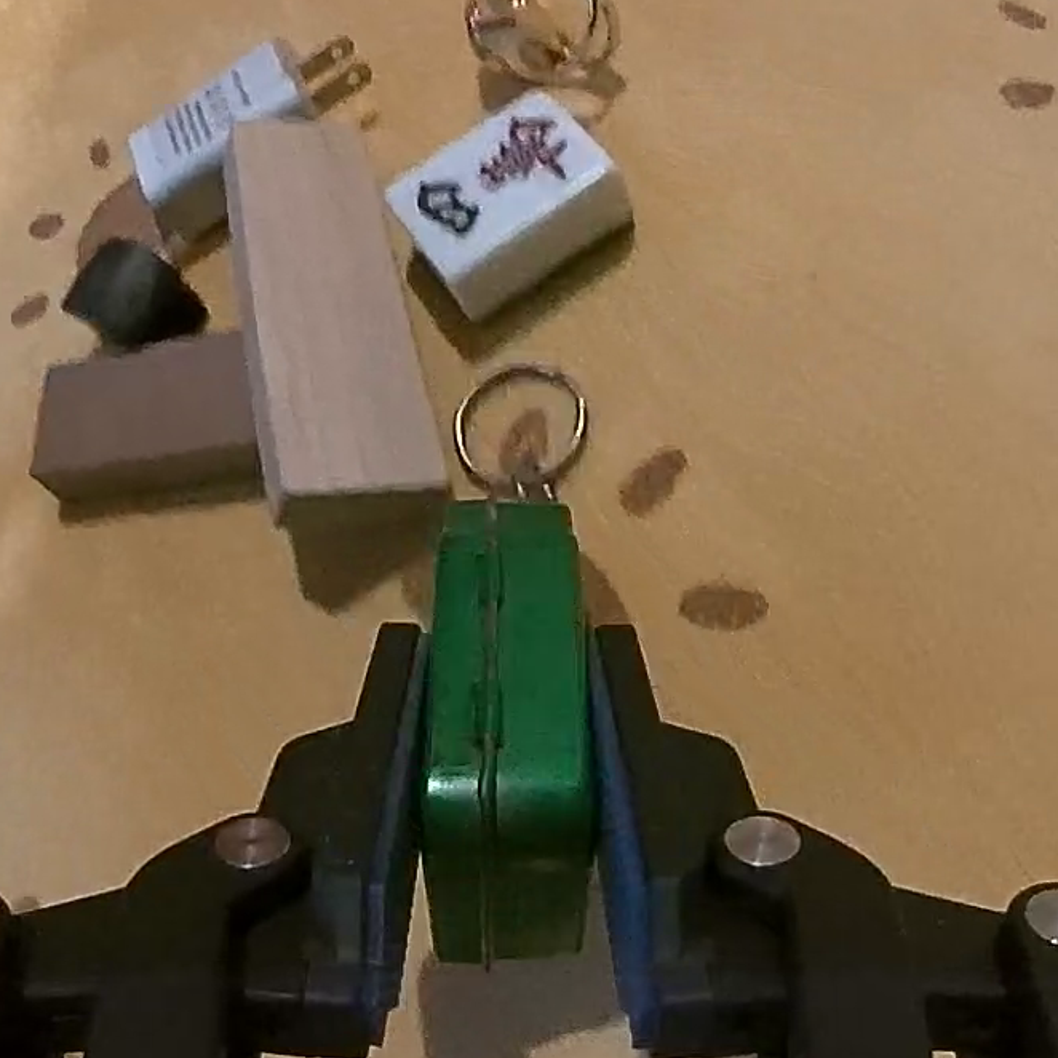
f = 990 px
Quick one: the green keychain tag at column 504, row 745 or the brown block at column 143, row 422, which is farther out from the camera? The brown block
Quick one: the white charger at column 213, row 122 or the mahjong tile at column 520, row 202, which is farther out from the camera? The white charger
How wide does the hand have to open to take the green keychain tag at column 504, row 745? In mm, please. 18 millimeters
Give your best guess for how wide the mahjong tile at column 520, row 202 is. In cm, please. 4.0 centimeters
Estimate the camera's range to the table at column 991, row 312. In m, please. 0.166 meters
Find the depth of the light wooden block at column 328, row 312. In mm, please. 182 millimeters
